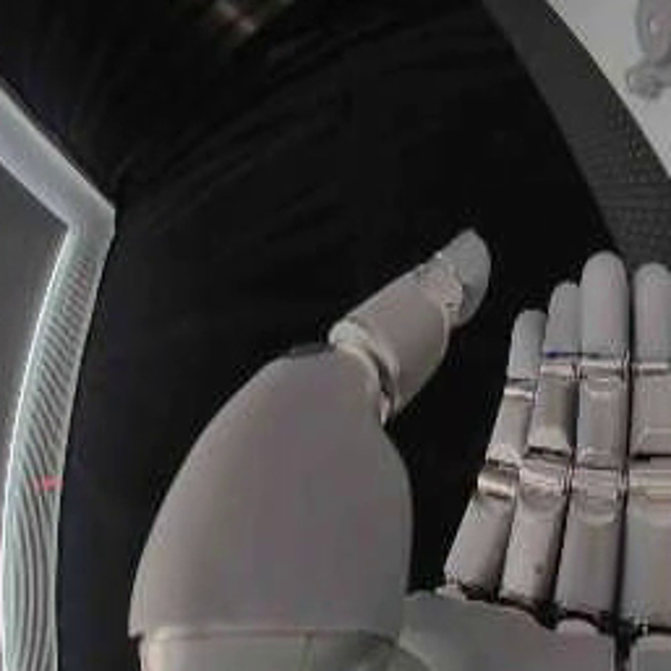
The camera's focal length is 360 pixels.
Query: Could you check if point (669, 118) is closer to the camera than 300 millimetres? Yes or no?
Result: Yes
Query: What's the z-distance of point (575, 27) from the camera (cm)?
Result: 22.4 centimetres, roughly.
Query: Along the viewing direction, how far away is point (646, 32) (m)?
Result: 0.122 metres or so.
